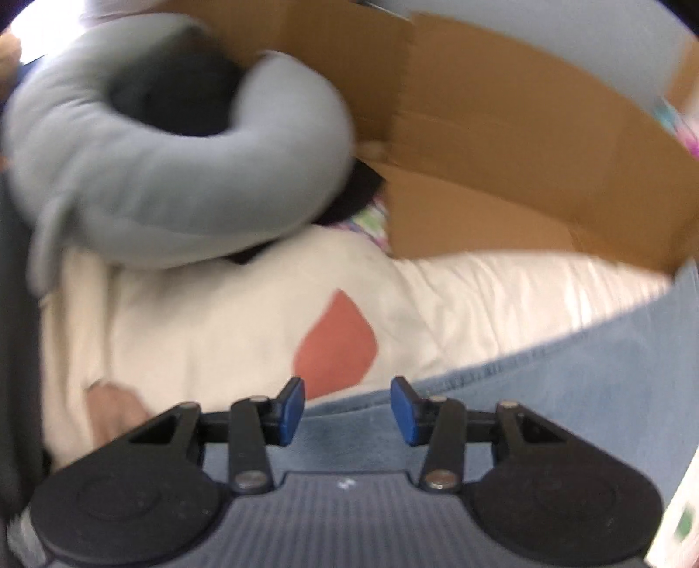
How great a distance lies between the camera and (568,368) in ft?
0.766

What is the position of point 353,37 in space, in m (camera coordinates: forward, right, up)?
(0.246, 0.007, 0.268)

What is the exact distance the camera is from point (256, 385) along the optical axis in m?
0.191

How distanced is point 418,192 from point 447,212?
0.143ft

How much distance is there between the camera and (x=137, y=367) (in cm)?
18.1

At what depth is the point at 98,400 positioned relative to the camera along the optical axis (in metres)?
0.172

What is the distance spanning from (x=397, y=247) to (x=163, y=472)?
314 mm

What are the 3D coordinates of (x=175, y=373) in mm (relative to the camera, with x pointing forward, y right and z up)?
(183, -107, -42)

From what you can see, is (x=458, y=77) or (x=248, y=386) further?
(x=458, y=77)

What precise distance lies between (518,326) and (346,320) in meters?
0.171

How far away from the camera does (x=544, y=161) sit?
32.7 centimetres

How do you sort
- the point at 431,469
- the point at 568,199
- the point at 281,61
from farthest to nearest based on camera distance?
the point at 568,199
the point at 281,61
the point at 431,469

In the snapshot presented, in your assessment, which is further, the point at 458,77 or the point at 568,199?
the point at 568,199

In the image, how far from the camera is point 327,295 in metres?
0.218

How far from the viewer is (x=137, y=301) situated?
19.8 cm

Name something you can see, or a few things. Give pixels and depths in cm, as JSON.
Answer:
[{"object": "white sheet", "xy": [219, 332], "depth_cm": 19.4}]

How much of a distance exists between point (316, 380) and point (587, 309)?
304 mm

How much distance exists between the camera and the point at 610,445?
8.46 inches
